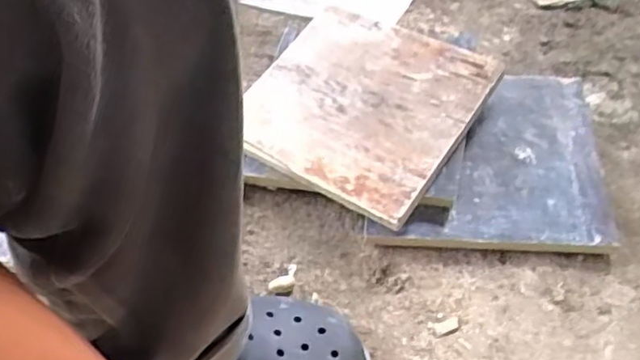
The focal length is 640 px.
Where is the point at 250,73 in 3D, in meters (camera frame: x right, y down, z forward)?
(-0.093, -0.142, 0.846)

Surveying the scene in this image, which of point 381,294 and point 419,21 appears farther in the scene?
point 419,21

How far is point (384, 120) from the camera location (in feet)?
2.315

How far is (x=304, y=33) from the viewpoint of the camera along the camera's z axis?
0.826m

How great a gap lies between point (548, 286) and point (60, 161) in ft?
1.796

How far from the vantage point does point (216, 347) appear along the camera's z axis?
1.468ft

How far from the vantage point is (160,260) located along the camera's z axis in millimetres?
351

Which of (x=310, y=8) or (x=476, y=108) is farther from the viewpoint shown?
(x=310, y=8)

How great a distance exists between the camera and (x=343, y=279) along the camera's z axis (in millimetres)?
657

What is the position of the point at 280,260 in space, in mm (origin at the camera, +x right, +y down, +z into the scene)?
(-42, 85, 668)

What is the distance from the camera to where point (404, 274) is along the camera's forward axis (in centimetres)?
65.6

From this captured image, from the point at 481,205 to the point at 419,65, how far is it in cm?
19.1

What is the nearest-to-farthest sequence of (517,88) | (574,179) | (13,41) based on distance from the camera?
(13,41), (574,179), (517,88)

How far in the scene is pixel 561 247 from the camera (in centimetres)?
64.8

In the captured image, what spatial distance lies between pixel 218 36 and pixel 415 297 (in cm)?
47.7

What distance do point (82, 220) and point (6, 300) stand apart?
65 millimetres

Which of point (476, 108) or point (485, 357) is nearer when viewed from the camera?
point (485, 357)

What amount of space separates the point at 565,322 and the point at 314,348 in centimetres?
25.0

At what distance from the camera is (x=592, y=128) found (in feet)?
2.477

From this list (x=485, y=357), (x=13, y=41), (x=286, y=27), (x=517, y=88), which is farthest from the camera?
(x=286, y=27)

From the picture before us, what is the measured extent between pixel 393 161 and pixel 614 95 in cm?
33.5

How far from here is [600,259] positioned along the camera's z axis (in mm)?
651

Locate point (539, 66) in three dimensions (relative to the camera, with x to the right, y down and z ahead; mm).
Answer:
(294, -152, 859)
